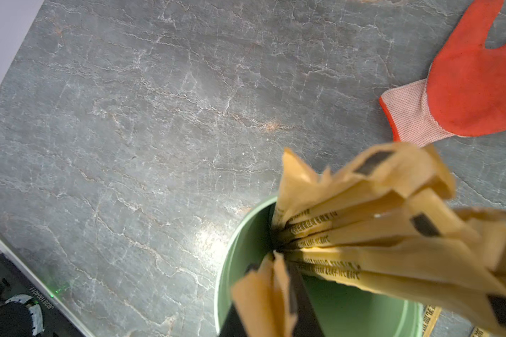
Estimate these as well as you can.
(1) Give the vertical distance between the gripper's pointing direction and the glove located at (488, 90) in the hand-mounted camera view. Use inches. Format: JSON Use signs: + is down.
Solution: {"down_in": -1}
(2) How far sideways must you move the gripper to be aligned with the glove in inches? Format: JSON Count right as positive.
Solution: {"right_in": 9}
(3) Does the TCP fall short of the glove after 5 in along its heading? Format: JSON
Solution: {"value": true}
